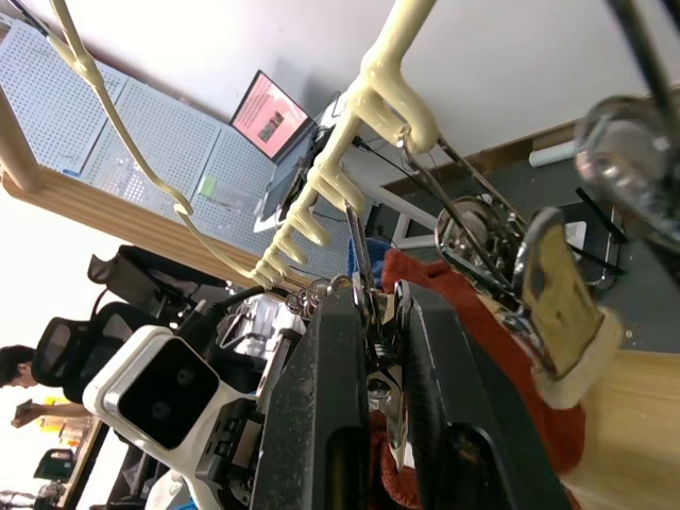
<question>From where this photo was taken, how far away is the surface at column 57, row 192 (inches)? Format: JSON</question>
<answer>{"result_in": 18.0}</answer>
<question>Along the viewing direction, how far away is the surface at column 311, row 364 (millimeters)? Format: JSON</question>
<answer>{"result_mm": 70}</answer>
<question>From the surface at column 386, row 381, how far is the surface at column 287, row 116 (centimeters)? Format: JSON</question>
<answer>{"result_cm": 134.6}</answer>
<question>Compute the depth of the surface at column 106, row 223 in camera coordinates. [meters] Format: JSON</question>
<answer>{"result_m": 0.486}</answer>
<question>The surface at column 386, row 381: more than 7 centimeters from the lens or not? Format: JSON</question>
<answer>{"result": true}</answer>
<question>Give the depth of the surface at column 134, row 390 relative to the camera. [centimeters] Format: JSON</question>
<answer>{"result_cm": 19.0}</answer>
